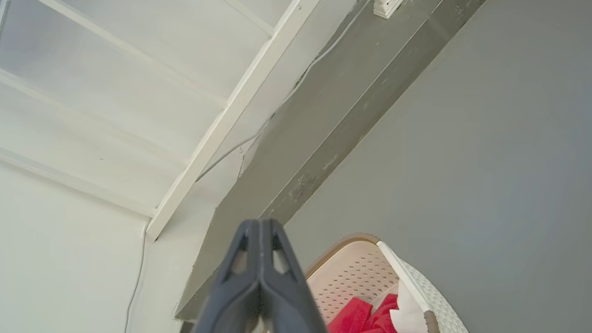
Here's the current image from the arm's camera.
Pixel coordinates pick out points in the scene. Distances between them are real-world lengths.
[INFO] range pixel x=115, y=0 to pixel x=329, y=238: 81 centimetres
[INFO] depth at pixel x=146, y=309: 99 centimetres
[INFO] pixel x=146, y=309 / pixel x=35, y=68 distance: 77 centimetres
[INFO] pixel x=264, y=140/pixel x=329, y=238 farther from lens: pixel x=264, y=140
[INFO] depth at pixel x=115, y=0: 90 centimetres
